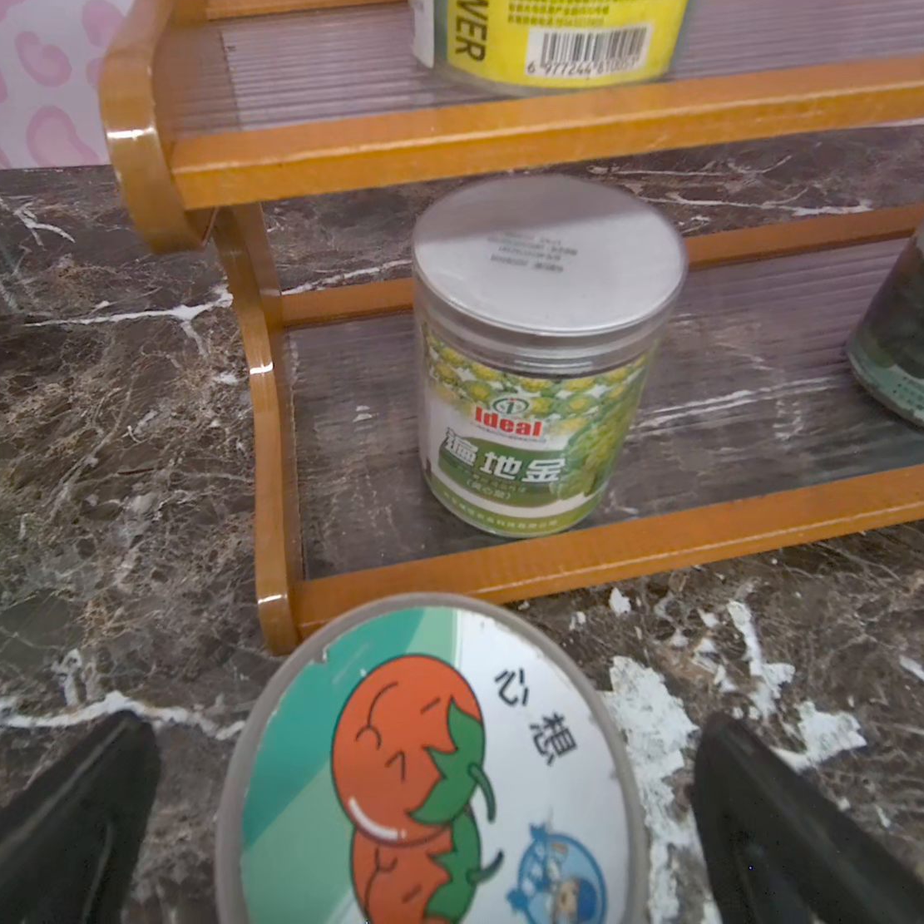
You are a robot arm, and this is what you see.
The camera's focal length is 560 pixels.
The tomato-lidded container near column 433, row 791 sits 23 millimetres from the gripper's fingertips.
